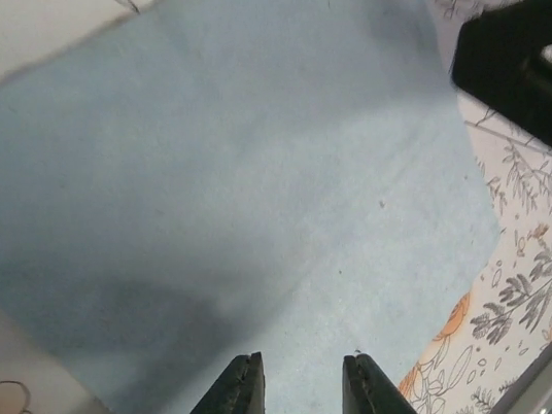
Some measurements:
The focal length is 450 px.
Report the depth value at the surface at (80, 262). Answer in meters.
0.089
How far is the surface at (11, 257) from where the picture was taken in meters?
0.082
Could you check if the surface at (197, 367) is closer to the camera than 0.2 m?
Yes
I need to know: is the surface at (97, 384) over 0.15 m from the camera?
No
Distance from camera to the surface at (513, 95): does it exceed 0.2 m?
No
What's the range from the camera to the surface at (150, 216) in meters?
0.096
At what distance from the camera does the surface at (77, 145) appear in meters?
0.087
Kindly provide the distance between the surface at (77, 145) and the surface at (97, 384). Answer in meters.
0.049
